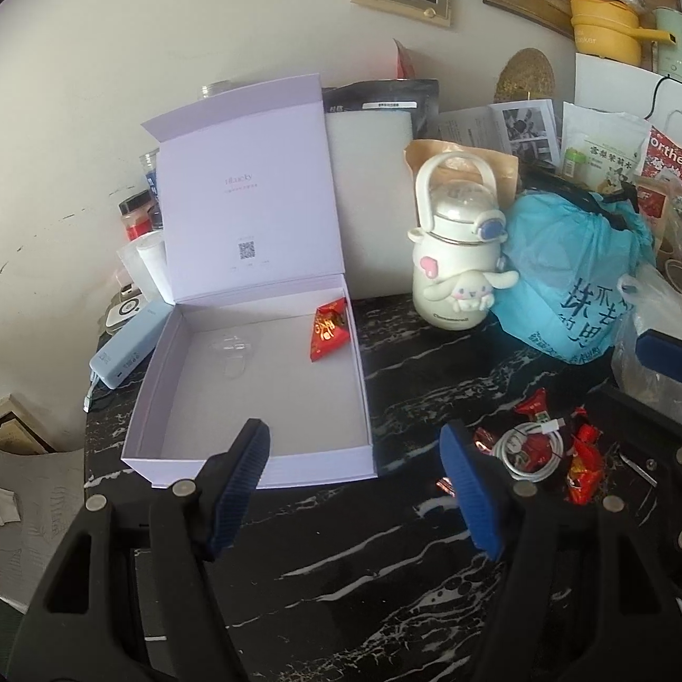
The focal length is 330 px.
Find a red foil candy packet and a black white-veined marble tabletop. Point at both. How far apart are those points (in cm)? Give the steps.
Red foil candy packet: pixel (328, 333), depth ≈ 35.1 cm
Black white-veined marble tabletop: pixel (346, 571), depth ≈ 20.2 cm
Gap in the image plane ≈ 18.6 cm
Depth gap = 35.1 - 20.2 = 14.9 cm
Total distance = sqrt(gap in the image plane^2 + depth gap^2) = sqrt(18.6^2 + 14.9^2) = 23.8 cm
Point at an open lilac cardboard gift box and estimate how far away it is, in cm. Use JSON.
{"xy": [262, 397], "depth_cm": 32.8}
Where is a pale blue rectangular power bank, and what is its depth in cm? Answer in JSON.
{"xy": [127, 346], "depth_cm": 36.4}
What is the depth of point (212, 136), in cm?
32.6
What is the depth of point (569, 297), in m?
0.252
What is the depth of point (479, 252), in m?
0.296
